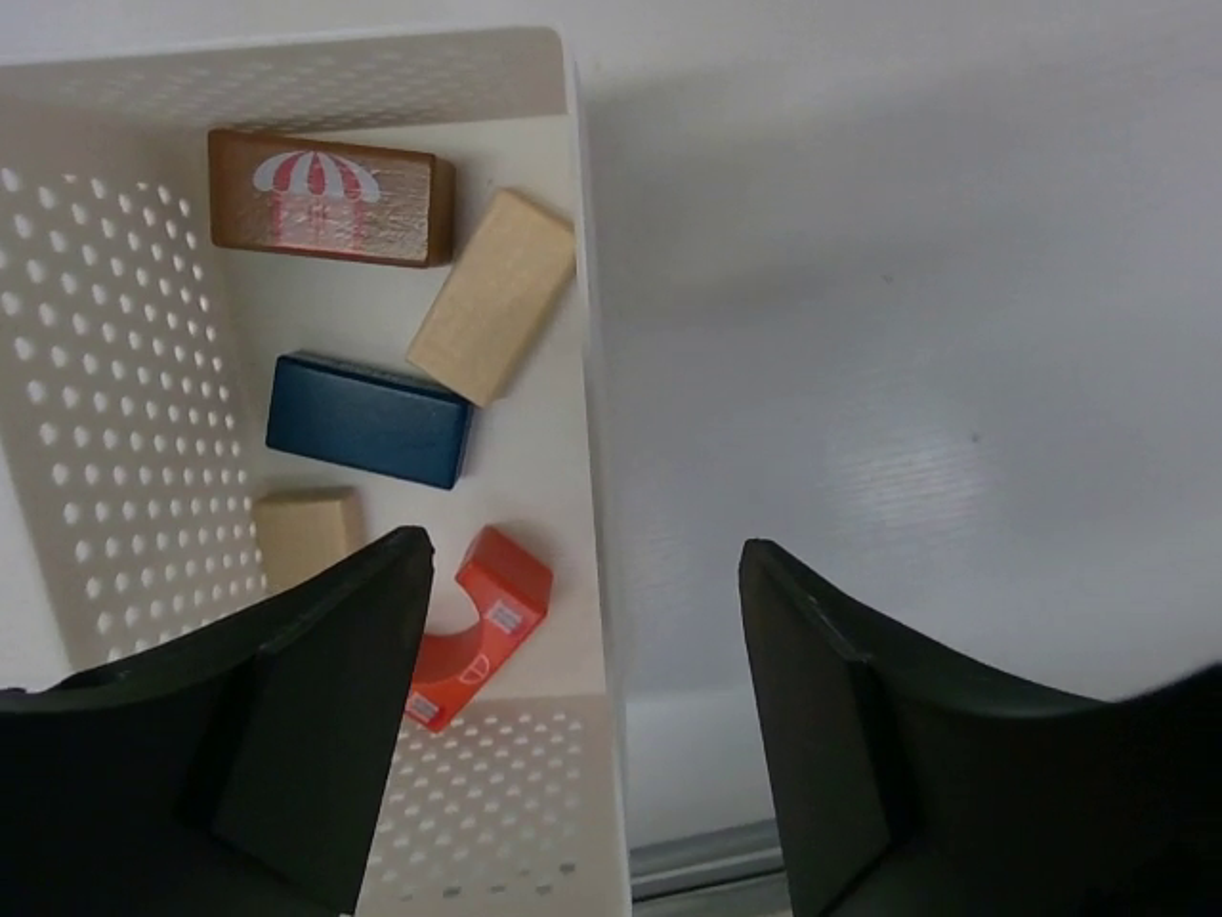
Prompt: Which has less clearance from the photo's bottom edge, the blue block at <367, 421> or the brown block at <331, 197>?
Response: The blue block.

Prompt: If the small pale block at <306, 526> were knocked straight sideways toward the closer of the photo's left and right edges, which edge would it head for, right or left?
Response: Left.

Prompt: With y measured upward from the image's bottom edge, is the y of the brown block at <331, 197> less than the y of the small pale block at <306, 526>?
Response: No.

